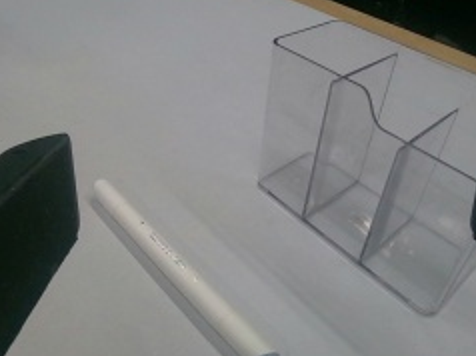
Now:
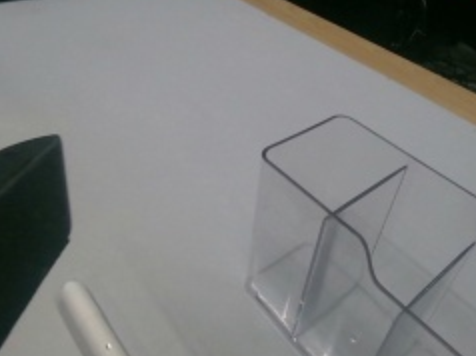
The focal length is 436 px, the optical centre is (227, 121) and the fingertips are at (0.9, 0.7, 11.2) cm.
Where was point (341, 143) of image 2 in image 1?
[340, 37]
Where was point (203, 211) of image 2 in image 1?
[213, 133]
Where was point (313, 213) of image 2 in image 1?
[321, 79]
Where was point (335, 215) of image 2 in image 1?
[341, 77]
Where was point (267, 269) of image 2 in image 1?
[275, 172]
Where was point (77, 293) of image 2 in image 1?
[106, 187]
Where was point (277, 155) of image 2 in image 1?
[286, 42]
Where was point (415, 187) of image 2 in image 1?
[406, 68]
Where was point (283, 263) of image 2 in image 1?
[289, 168]
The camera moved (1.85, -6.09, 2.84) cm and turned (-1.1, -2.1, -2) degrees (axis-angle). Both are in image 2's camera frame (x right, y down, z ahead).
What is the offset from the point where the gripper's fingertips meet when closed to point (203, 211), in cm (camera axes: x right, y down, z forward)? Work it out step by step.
Match in image 1: (213, 133)
Lens distortion: small
Corrected for the turn = (213, 133) rotated by (1.1, 2.1, 2) degrees = (229, 124)
Shift in y = 124 - 211 = -87 px
Pixels from centre = 124 - 121 = 3 px
Depth = (focal length · move down - pixels from centre · move ahead) / shift = (436 · (-6.09) - 3 · 2.84) / (-87) = (-2655.24 - 8.52) / (-87) = -2663.76 / (-87) = 30.6 cm
Right of the camera = (x - centre x) · depth / focal length = (203 - 227) · 30.6 / 436 = -1.7 cm
Down from the camera = (y - centre y) · depth / focal length = (211 - 121) · 30.6 / 436 = 6.3 cm
Offset = (right, down, depth) - fingertips = (-1.7, 6.3, 30.6) - (0.9, 0.7, 11.2) = (-2.6, 5.6, 19.4) cm
Is that point where the fingertips would close? no
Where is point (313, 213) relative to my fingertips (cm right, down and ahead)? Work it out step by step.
Match in image 1: (321, 79)
Lens distortion: small
Corrected for the turn = (321, 79) rotated by (1.1, 2.1, 2) degrees = (340, 74)
Shift in y = 74 - 213 = -139 px
Pixels from centre = 74 - 121 = -47 px
Depth = (focal length · move down - pixels from centre · move ahead) / shift = (436 · (-6.09) - (-47) · 2.84) / (-139) = (-2655.24 - (-133.48)) / (-139) = -2521.76 / (-139) = 18.1 cm
Right of the camera = (x - centre x) · depth / focal length = (313 - 227) · 18.1 / 436 = 3.6 cm
Down from the camera = (y - centre y) · depth / focal length = (213 - 121) · 18.1 / 436 = 3.8 cm
Offset = (right, down, depth) - fingertips = (3.6, 3.8, 18.1) - (0.9, 0.7, 11.2) = (2.7, 3.1, 6.9) cm
Is that point where the fingertips would close? no
